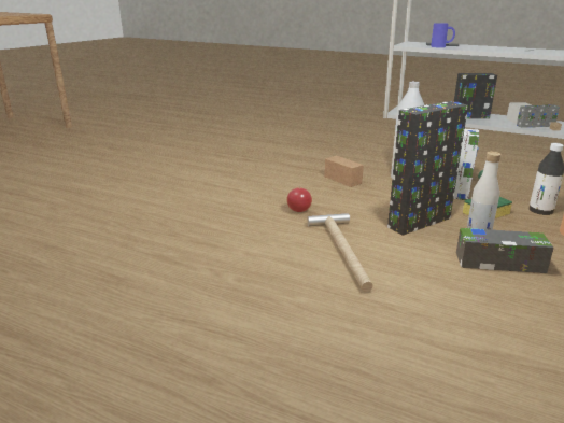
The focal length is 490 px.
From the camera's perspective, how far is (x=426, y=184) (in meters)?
1.218

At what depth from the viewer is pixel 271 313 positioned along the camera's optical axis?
37.06 inches

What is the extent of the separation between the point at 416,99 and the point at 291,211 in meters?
0.532

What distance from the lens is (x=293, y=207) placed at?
1.347 metres

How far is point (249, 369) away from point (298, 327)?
13.8 centimetres

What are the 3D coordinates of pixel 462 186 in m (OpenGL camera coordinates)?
(0.538, 0.074, -1.432)

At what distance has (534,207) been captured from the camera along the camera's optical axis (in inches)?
53.42

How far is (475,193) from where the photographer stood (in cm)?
114.3

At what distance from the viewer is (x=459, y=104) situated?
1200mm

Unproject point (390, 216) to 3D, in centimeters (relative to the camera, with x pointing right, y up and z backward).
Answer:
(28.3, -1.4, -126.1)

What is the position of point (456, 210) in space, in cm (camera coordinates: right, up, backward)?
(50.3, 0.3, -137.9)

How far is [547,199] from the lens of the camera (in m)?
1.328

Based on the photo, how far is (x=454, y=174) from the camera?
4.161 ft

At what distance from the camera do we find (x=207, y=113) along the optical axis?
8.060 ft

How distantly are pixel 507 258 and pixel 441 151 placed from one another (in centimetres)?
31.0
